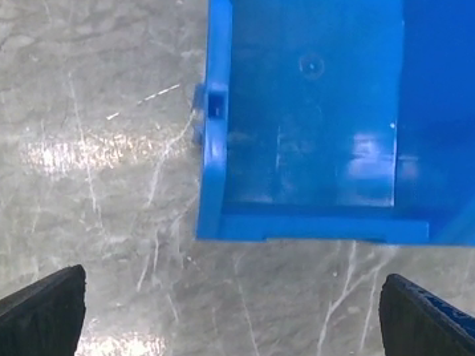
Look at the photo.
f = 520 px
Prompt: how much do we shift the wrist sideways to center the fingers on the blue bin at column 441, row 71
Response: Right by 4.4 inches.

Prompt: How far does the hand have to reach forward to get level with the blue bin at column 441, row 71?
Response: 6.9 inches.

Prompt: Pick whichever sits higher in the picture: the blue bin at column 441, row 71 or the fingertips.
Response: The blue bin at column 441, row 71.

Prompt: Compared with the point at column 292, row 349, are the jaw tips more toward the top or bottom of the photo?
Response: Top.

